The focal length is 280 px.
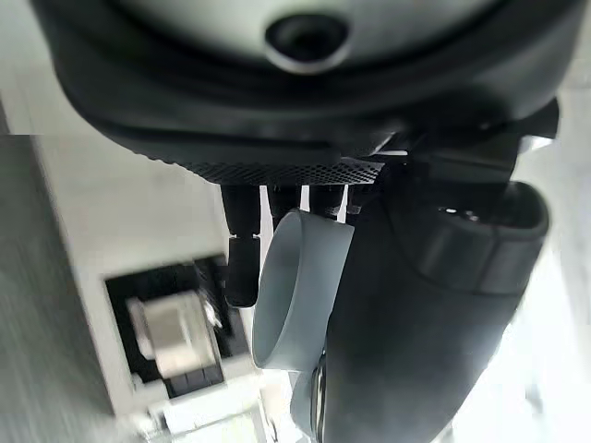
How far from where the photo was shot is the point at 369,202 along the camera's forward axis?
0.070 metres

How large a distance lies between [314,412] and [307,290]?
0.146 ft

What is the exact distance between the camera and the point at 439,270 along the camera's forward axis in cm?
5.7

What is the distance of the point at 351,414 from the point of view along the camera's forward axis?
81 mm

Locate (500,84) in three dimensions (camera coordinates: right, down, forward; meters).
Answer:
(0.031, -0.024, 0.046)

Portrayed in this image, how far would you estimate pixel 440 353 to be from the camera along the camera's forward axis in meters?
0.064

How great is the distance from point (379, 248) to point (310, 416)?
0.264 ft

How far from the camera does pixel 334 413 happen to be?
8.6cm

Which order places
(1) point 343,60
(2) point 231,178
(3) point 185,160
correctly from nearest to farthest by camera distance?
(1) point 343,60, (3) point 185,160, (2) point 231,178

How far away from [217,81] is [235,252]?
0.368ft

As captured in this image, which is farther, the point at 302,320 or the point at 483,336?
the point at 302,320

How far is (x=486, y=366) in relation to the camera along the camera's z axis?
6.8 centimetres

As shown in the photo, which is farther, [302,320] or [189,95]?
[302,320]

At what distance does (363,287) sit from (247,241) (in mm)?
96

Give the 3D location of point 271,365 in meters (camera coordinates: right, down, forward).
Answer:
(-0.016, 0.055, 0.116)

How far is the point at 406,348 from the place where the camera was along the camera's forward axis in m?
0.066

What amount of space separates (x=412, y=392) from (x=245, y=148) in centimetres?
7.1

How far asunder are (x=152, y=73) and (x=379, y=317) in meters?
0.067

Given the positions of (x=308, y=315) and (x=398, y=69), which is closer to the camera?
(x=398, y=69)

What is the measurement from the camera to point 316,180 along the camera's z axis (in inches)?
4.31

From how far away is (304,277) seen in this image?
108mm

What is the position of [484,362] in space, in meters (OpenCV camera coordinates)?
(0.041, 0.031, 0.066)

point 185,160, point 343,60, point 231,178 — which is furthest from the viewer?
point 231,178
